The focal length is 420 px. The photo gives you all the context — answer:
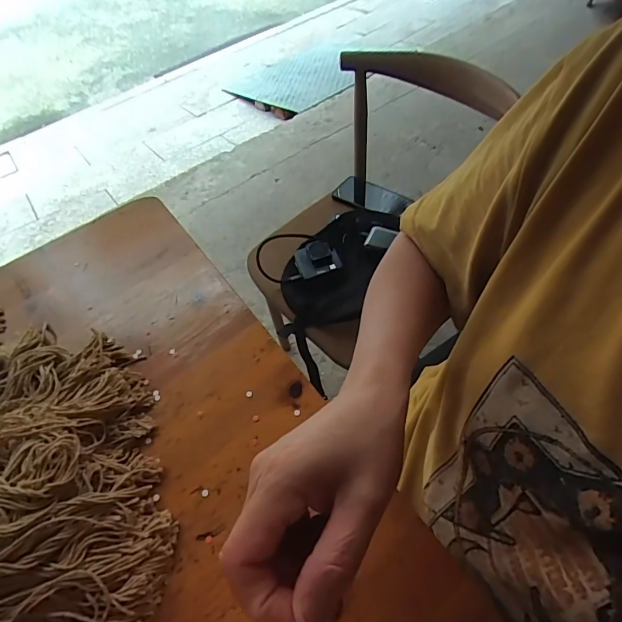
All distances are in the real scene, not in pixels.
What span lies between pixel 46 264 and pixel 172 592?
0.360 metres

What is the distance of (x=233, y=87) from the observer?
2.125 metres

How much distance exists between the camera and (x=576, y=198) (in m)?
0.221

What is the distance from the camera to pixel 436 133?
5.401ft

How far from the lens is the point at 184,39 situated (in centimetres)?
243.0

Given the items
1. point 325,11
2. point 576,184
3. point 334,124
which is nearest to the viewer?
point 576,184

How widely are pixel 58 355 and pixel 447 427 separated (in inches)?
13.57

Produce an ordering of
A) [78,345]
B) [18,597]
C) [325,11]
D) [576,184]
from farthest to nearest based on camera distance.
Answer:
[325,11], [78,345], [18,597], [576,184]

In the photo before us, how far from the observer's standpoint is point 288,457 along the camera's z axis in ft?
0.645

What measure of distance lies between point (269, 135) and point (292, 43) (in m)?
0.952

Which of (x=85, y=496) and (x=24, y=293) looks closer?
(x=85, y=496)

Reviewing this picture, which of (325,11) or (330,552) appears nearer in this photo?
(330,552)

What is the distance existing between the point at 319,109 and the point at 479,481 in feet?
5.746

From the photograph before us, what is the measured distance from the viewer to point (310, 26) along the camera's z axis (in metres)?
2.389

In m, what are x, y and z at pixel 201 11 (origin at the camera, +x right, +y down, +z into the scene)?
(-0.604, -1.646, 2.320)

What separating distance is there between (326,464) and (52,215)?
5.894ft

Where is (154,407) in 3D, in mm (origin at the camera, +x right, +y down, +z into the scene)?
(-139, 86, 374)

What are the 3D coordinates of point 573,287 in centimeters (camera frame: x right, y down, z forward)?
(13.8, -1.2, 22.2)

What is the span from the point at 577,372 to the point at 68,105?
8.994ft

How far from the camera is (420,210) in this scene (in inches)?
14.43

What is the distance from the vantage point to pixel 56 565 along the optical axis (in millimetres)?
274

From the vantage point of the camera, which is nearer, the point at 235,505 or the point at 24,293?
the point at 235,505

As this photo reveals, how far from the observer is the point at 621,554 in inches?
8.41
